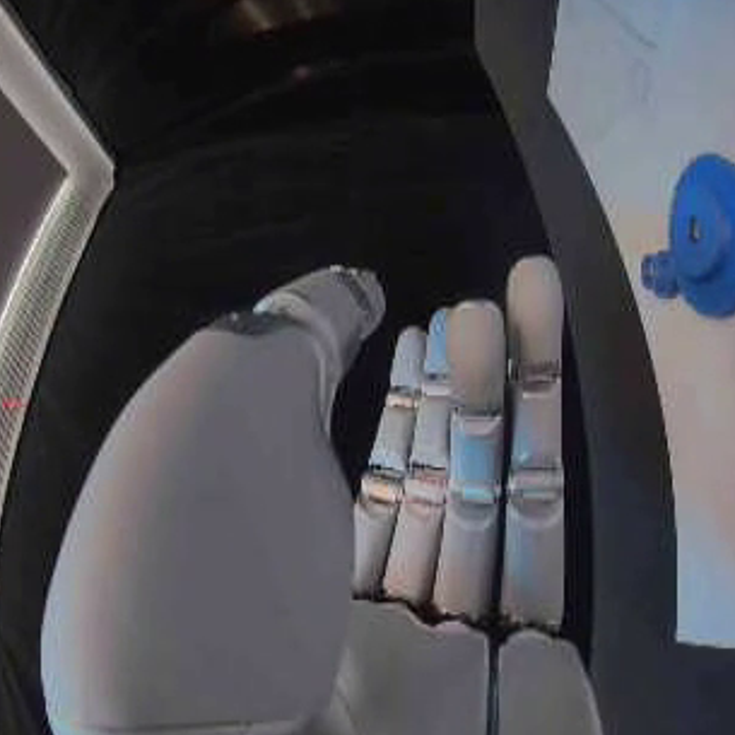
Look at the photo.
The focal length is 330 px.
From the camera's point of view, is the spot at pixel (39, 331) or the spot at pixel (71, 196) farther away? The spot at pixel (71, 196).
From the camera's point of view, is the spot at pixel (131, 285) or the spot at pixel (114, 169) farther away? The spot at pixel (114, 169).
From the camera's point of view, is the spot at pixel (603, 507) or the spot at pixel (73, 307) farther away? The spot at pixel (73, 307).
